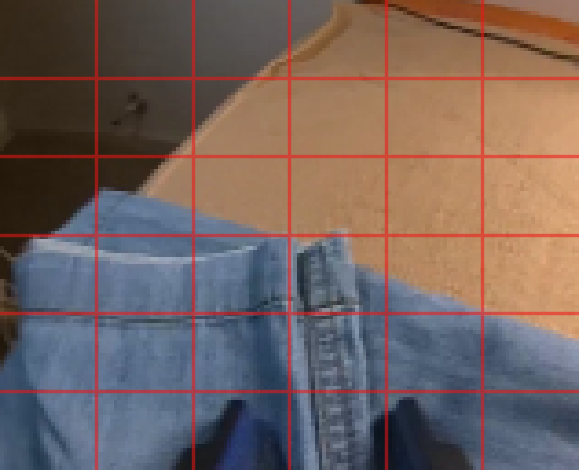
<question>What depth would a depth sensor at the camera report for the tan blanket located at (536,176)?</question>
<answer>About 169 millimeters.</answer>
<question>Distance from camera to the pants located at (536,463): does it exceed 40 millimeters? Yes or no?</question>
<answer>Yes.</answer>
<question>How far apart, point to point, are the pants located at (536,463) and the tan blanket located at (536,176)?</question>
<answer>About 131 millimeters.</answer>
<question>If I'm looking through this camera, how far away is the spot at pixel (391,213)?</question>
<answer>About 167 millimeters.</answer>
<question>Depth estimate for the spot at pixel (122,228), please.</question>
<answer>About 192 millimeters.</answer>
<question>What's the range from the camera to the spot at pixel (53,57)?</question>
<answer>About 748 millimeters.</answer>
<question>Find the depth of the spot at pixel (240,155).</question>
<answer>About 222 millimeters.</answer>
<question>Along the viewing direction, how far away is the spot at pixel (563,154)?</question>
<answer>About 177 millimeters.</answer>
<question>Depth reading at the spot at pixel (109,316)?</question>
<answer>About 142 millimeters.</answer>
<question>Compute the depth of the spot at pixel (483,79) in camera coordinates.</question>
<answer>About 236 millimeters.</answer>
